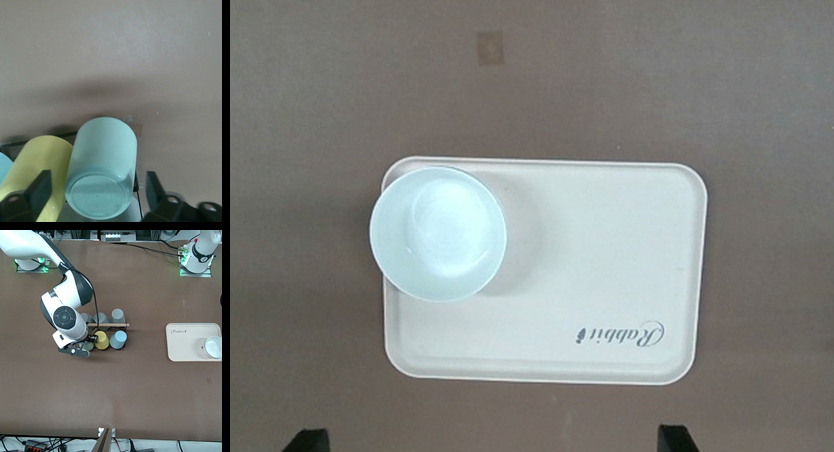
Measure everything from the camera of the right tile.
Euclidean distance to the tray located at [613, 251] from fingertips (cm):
39
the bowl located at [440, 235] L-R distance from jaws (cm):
left by 8
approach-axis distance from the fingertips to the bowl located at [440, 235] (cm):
36
